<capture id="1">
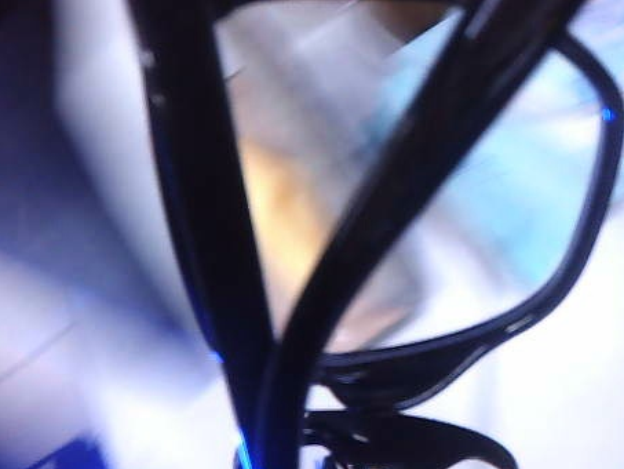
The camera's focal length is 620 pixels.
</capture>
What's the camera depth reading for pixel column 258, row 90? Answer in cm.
around 35.4 centimeters
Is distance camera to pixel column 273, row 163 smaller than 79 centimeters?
yes
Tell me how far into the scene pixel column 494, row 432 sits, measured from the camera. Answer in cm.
around 28.4 centimeters
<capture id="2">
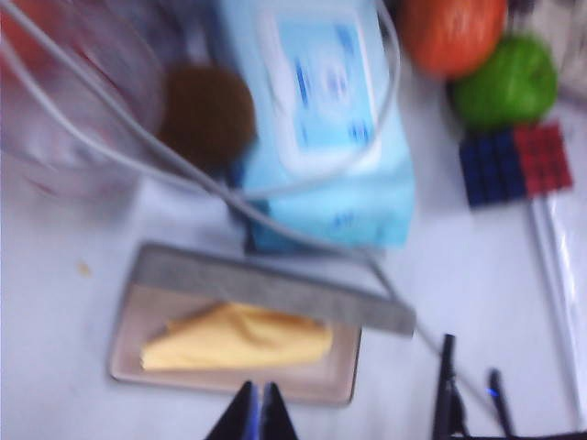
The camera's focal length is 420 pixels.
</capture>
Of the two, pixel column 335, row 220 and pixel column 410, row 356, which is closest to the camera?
pixel column 335, row 220
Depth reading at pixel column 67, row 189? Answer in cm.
around 21.5 centimeters
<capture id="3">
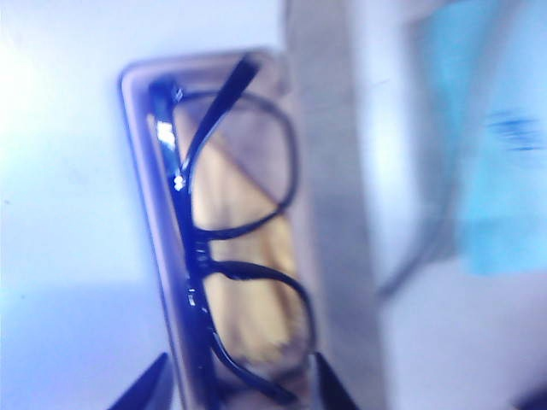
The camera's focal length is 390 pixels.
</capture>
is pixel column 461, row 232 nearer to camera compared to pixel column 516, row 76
no
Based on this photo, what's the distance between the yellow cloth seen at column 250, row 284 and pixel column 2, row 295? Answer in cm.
around 10.4 centimeters
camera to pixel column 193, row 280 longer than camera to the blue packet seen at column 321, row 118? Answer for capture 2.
no
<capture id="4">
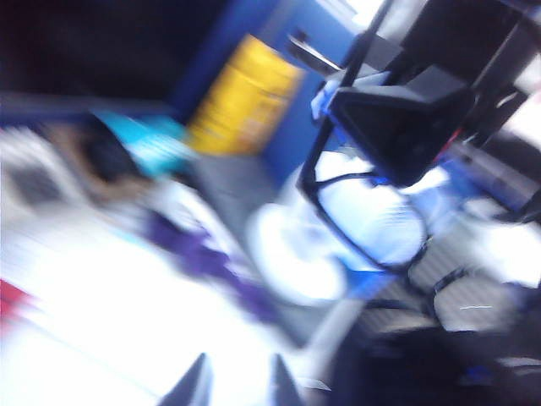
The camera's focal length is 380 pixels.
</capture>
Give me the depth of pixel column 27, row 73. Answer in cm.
around 38.2 centimeters
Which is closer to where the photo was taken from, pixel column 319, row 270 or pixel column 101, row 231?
pixel column 101, row 231
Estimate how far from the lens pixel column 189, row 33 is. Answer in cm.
around 50.8 centimeters
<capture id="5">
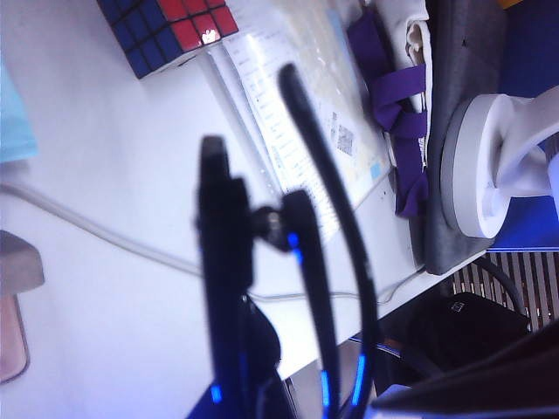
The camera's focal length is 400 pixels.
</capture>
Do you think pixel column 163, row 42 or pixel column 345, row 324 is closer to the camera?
pixel column 163, row 42
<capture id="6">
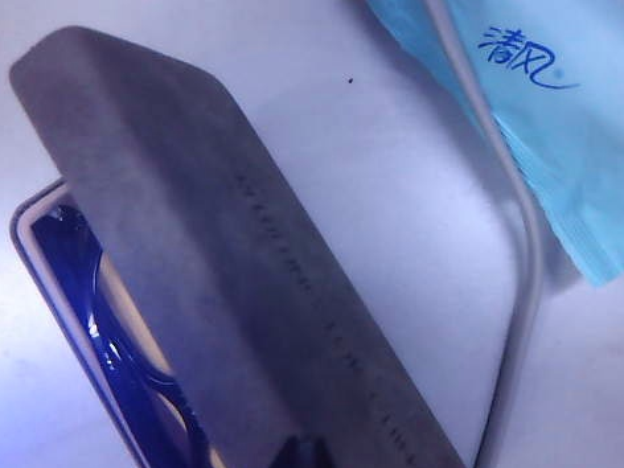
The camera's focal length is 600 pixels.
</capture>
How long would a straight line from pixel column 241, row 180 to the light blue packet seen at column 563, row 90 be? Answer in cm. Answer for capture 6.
around 8.1 centimeters
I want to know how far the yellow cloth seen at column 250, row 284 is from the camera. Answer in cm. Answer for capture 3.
around 17.9 centimeters
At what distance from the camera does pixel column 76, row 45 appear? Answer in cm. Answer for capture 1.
around 38.6 centimeters
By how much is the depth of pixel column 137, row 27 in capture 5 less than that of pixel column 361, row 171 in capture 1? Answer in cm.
6.7 centimeters
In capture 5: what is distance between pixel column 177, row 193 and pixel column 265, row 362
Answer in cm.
around 22.6 centimeters
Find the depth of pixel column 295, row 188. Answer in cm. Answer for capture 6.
around 19.3 centimeters
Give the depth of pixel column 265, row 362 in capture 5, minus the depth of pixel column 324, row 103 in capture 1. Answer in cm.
-24.6 centimeters
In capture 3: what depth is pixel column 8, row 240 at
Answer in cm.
around 16.0 centimeters
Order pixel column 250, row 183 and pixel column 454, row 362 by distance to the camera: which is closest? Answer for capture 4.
pixel column 250, row 183
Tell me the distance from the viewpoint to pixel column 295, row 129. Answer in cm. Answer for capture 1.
around 34.3 centimeters
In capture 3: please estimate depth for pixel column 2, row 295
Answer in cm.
around 16.2 centimeters
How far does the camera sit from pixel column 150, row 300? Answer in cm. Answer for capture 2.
around 26.5 centimeters
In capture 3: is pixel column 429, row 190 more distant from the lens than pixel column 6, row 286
yes
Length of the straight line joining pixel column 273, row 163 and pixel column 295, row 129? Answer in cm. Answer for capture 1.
around 2.2 centimeters
